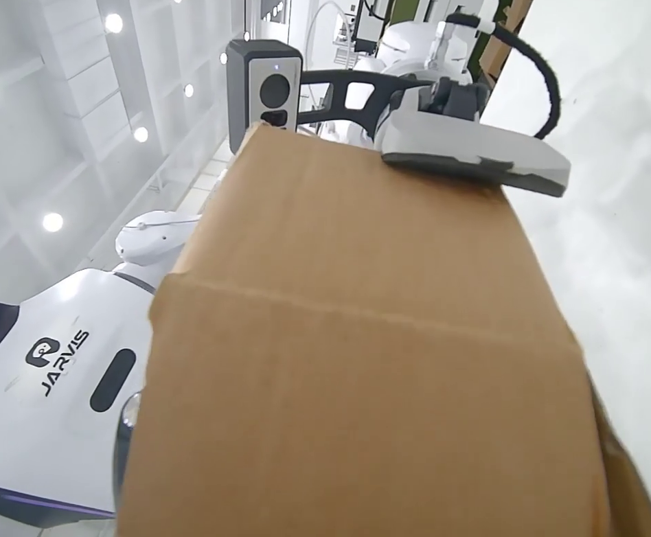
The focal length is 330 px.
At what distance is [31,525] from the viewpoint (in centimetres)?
33.0

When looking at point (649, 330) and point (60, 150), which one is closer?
point (649, 330)

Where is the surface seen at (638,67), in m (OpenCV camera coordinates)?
(0.260, -0.164, 0.239)

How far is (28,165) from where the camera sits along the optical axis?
10.761 ft

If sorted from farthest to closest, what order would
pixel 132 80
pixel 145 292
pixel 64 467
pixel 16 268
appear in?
1. pixel 132 80
2. pixel 16 268
3. pixel 145 292
4. pixel 64 467

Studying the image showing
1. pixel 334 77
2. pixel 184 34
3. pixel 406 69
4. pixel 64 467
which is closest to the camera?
pixel 334 77

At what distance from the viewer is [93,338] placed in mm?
352

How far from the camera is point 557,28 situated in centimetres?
34.5

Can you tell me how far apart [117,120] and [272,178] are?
5191mm

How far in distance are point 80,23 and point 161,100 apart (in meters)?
1.337

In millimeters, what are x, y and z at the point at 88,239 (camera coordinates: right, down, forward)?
(-3200, -385, 4173)

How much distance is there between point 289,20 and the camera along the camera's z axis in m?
5.419

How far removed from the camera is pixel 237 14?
5.350m

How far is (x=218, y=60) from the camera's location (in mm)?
5254

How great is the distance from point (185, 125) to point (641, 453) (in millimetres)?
5998

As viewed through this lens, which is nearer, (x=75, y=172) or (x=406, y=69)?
(x=406, y=69)

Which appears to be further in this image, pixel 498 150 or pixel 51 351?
pixel 51 351

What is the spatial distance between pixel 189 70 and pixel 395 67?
5818mm

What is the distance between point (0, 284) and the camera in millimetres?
3304

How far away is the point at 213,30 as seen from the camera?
16.097 ft

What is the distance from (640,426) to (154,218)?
0.606 meters

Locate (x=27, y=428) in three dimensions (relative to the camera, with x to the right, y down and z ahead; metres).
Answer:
(-0.290, 0.157, 0.301)

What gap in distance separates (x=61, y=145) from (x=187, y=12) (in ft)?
8.849
